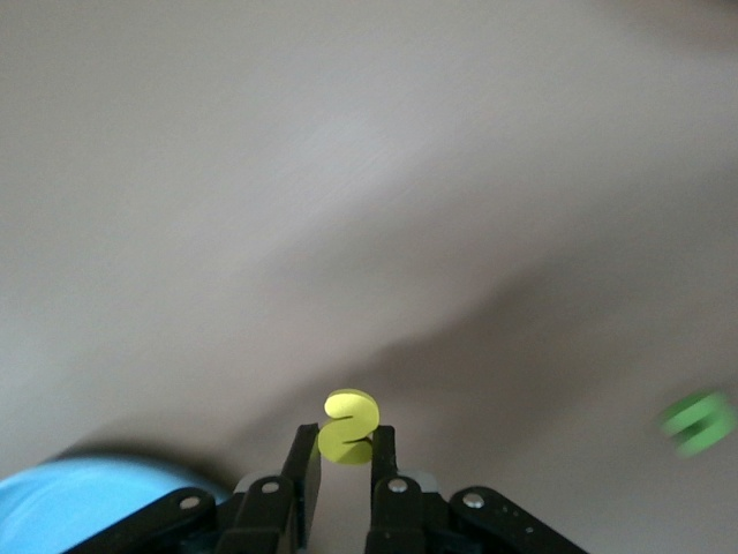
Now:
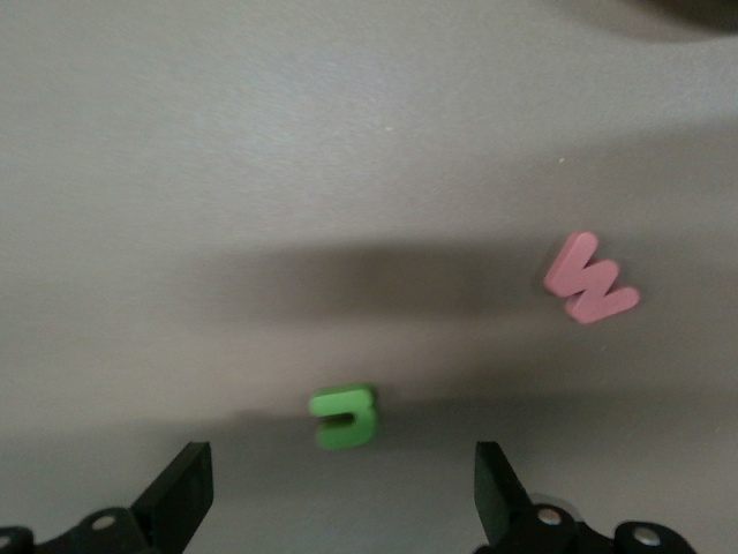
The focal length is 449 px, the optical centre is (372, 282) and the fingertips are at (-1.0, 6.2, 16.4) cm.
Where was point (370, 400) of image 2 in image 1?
[720, 400]
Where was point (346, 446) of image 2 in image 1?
[706, 446]
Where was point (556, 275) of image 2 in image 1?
out of view
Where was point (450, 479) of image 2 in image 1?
out of view
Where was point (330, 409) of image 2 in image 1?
[688, 421]
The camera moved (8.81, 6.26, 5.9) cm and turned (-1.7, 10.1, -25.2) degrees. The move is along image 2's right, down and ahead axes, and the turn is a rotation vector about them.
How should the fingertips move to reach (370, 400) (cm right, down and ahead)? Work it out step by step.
Match in image 1: (720, 400)
Lens distortion: small
Without the rotation = (720, 400) rotated by (1.7, -10.1, 25.2) degrees = (538, 482)
Shift in x = 538 - 370 = 168 px
Pixels from centre = 538 - 372 = 166 px
Depth = (focal length * move right - pixels from centre * move ahead) / shift = (449 * 8.81 - 166 * 5.9) / 168 = (3955.69 - 979.4) / 168 = 2976.29 / 168 = 17.7 cm
Right of the camera = (x - centre x) * depth / focal length = (370 - 372) * 17.7 / 449 = -0.1 cm
Down from the camera = (y - centre y) * depth / focal length = (400 - 282) * 17.7 / 449 = 4.7 cm
Offset = (right, down, depth) - fingertips = (-0.1, 4.7, 17.7) - (-1.0, 6.2, 16.4) = (0.9, -1.5, 1.3) cm
Would closing now pinch that exact spot? maybe
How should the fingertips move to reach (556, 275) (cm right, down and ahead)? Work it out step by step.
Match in image 1: out of view, so can't triangulate
Estimated depth ≈ 16.6 cm
Right of the camera = (x - centre x) * depth / focal length = (556 - 372) * 16.6 / 449 = 6.8 cm
Down from the camera = (y - centre y) * depth / focal length = (275 - 282) * 16.6 / 449 = -0.3 cm
Offset = (right, down, depth) - fingertips = (6.8, -0.3, 16.6) - (-1.0, 6.2, 16.4) = (7.8, -6.5, 0.2) cm
Would closing now pinch that exact spot? no
